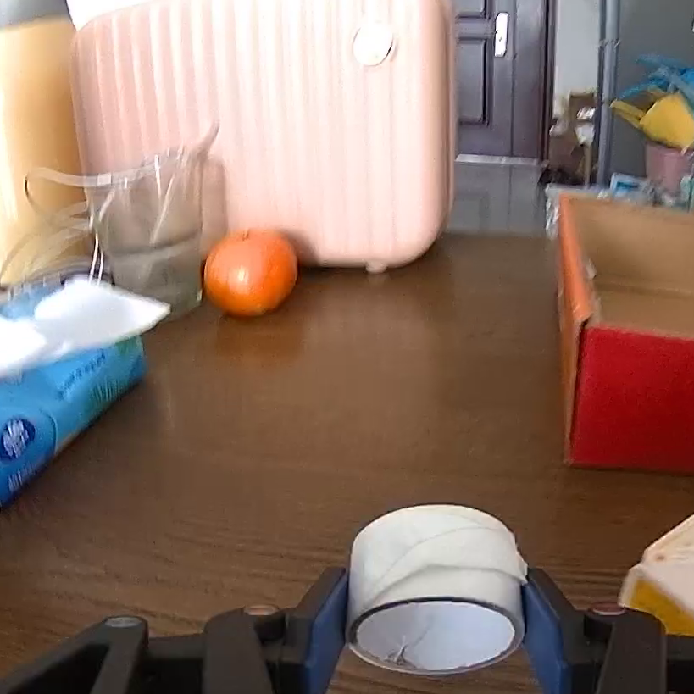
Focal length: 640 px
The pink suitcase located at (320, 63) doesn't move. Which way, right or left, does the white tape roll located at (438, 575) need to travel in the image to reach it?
Left
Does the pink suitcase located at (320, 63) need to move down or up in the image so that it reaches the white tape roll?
Down
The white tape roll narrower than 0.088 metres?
Yes
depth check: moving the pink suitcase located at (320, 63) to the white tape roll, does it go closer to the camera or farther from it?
Closer
